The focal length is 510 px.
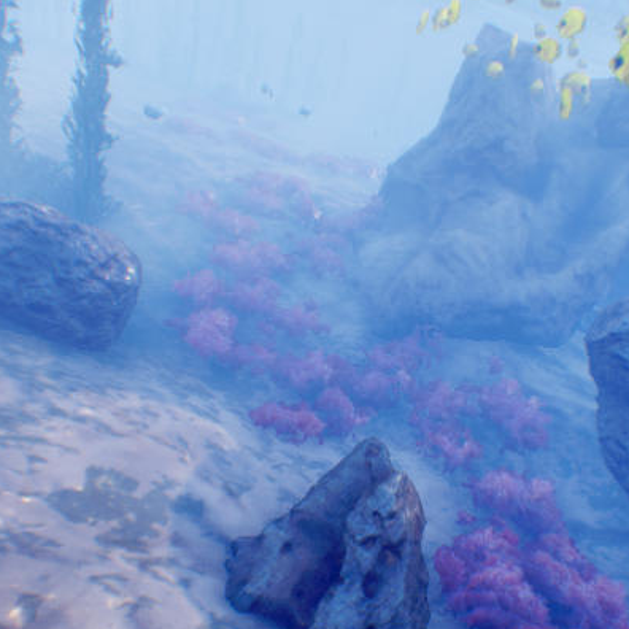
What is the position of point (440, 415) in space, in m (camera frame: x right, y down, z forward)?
(2.95, 2.35, 11.30)

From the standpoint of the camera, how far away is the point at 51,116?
21.1m

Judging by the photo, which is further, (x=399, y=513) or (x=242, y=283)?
(x=242, y=283)

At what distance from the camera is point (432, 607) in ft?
20.6

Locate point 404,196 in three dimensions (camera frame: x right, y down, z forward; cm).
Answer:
(314, -396, 1722)

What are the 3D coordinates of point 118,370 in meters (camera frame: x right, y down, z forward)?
(-3.21, 0.99, 9.13)

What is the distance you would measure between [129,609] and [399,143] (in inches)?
2305

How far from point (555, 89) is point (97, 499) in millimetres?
17334

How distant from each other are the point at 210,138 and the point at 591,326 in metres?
20.8

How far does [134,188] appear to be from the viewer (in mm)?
17736

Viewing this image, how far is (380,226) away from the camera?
57.3 ft

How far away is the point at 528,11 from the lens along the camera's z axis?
124 ft

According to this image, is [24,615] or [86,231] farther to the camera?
[86,231]

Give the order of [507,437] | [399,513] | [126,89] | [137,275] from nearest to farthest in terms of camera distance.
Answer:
[399,513]
[137,275]
[507,437]
[126,89]

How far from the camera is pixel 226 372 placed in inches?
457

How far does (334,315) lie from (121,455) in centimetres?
867

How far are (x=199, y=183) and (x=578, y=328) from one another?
14153mm

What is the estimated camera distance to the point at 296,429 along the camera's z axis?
34.1 ft

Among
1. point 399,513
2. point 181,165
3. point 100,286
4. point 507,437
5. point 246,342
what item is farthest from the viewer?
point 181,165

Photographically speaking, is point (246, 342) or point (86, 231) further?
point (246, 342)

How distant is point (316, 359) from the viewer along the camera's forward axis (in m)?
12.2

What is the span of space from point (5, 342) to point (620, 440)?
10.5m

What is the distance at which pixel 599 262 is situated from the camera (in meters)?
13.0
